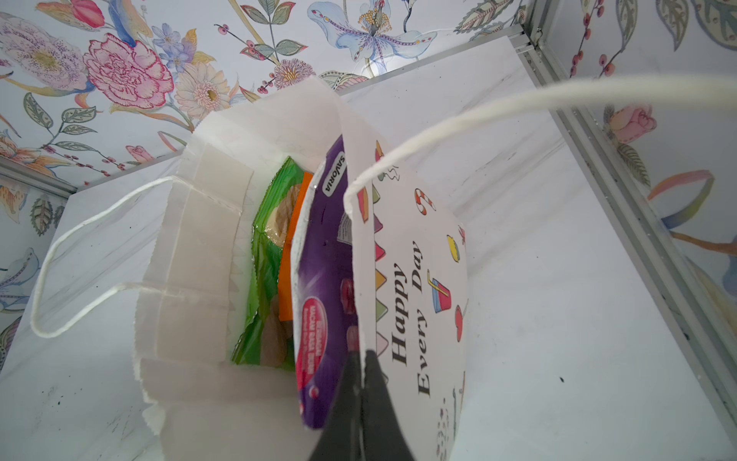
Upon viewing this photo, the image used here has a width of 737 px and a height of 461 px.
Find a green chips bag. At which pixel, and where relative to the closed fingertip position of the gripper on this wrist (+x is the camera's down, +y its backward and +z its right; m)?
(268, 256), offset (-0.023, -0.119, -0.077)

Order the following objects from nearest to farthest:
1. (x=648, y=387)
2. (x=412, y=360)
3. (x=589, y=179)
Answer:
(x=412, y=360), (x=648, y=387), (x=589, y=179)

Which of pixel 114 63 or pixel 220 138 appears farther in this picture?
pixel 114 63

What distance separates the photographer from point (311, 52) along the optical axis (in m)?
0.497

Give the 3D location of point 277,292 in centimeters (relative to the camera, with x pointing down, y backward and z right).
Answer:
(5.4, -20.7, -6.6)

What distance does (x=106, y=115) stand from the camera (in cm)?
54.8

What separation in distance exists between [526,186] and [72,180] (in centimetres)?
106.5

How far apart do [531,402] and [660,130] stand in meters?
0.345

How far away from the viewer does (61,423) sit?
0.439 m

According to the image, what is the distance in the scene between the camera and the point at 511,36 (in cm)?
48.2

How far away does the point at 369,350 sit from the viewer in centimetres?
8.9

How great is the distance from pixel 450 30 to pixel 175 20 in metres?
0.485

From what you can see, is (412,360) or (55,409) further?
(55,409)

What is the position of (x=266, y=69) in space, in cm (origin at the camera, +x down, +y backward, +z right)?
(-28.0, -51.2, -18.6)

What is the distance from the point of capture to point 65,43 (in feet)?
1.417

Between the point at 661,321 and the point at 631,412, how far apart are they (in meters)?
0.093

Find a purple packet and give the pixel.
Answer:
(322, 279)

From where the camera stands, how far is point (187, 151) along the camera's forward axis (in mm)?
191

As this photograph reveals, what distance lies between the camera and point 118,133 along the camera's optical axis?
59.0 centimetres
